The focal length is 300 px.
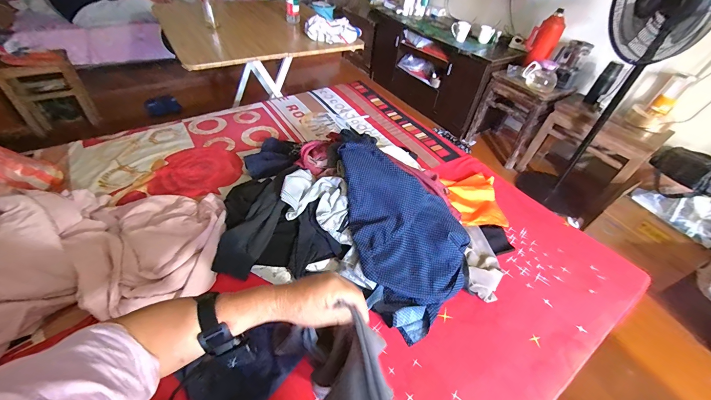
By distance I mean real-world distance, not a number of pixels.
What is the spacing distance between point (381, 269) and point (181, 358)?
481 millimetres

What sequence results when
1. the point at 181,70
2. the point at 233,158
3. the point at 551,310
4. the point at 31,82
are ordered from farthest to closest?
the point at 181,70 > the point at 31,82 > the point at 233,158 > the point at 551,310

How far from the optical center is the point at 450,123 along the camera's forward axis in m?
2.393

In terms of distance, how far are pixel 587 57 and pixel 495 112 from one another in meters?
0.674

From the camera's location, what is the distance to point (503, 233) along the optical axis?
3.125ft

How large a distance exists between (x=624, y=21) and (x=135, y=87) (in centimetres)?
282.3

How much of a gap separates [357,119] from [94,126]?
6.205 feet

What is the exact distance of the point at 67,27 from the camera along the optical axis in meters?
1.874

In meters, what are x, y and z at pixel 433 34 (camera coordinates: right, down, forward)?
(0.587, -1.242, 2.243)

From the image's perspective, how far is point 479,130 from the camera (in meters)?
2.492

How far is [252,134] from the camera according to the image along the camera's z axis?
4.054 feet

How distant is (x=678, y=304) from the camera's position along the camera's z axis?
1.427 m

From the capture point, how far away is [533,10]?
2062 millimetres

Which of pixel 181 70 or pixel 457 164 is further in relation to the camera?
pixel 181 70

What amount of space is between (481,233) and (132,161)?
121.8 centimetres

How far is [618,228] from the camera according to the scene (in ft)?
5.068

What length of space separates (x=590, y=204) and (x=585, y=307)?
1309 mm

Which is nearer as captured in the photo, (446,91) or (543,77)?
(543,77)

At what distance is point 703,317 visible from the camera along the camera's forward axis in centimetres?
132.9

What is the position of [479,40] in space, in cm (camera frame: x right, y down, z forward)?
(89.5, -115.3, 216.4)

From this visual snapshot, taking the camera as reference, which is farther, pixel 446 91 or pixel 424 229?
pixel 446 91

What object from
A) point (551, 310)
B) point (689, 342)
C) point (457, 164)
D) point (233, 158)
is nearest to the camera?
point (551, 310)

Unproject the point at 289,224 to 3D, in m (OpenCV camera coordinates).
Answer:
(-0.184, 0.069, 0.832)
